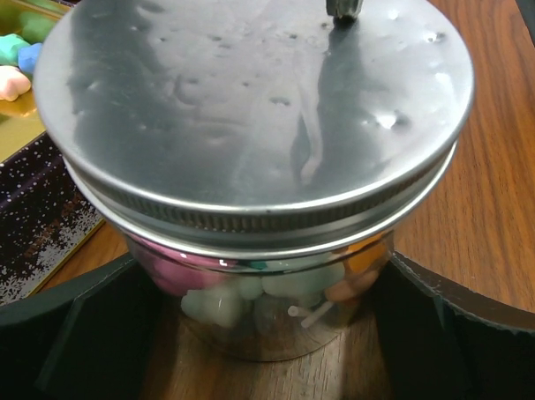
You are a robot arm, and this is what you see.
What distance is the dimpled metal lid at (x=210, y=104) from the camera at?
~2.4 inches.
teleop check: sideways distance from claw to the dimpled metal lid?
Left: 0.2 inches.
